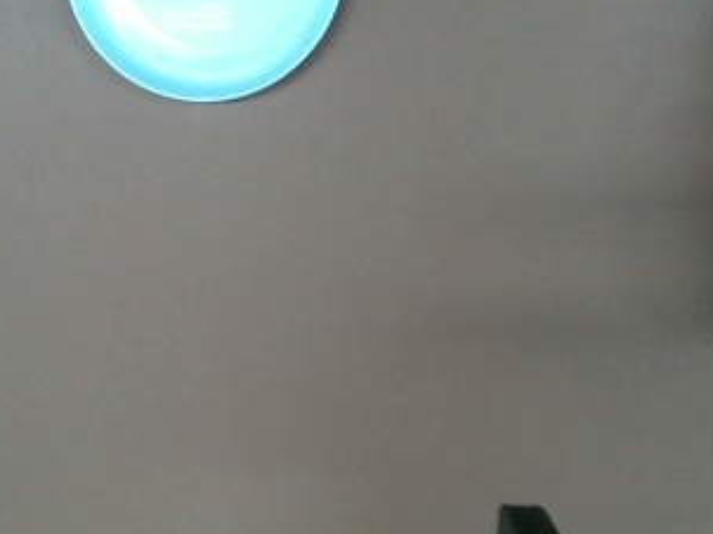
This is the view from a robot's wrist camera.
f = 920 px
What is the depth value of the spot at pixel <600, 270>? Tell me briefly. The camera is separated from the spot at pixel <600, 270> by 63.8 centimeters.
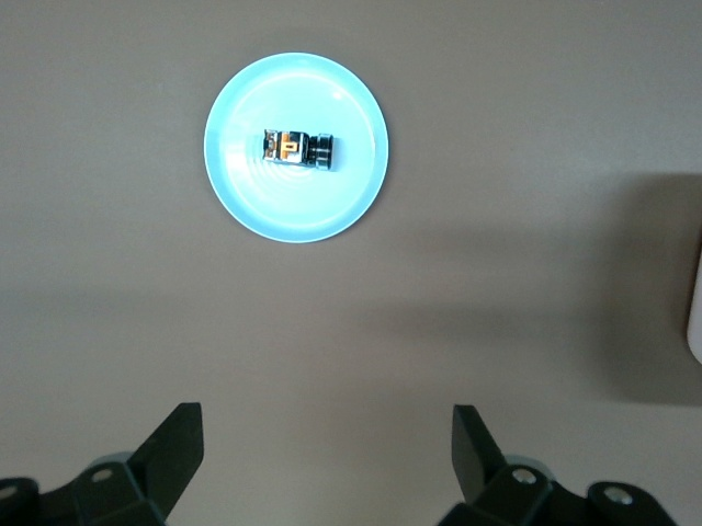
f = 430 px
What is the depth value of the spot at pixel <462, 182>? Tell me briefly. The camera is separated from the spot at pixel <462, 182> by 44.5 centimeters.
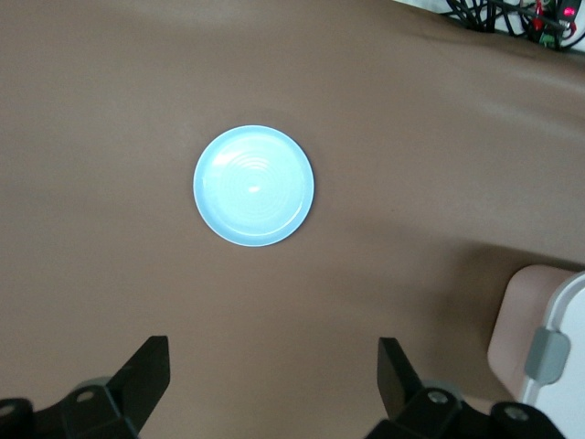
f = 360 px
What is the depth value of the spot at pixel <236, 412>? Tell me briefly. The camera is separated from the spot at pixel <236, 412> by 60.2 centimeters.
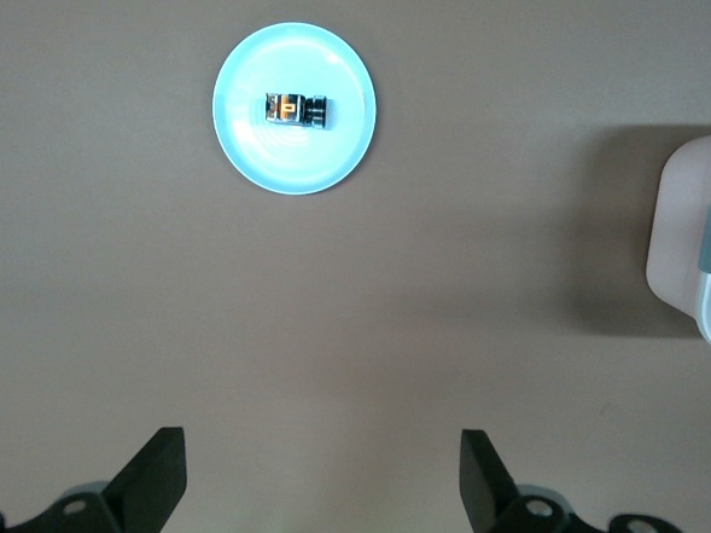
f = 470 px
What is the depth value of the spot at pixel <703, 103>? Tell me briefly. The camera is separated from the spot at pixel <703, 103> by 53.9 centimeters.
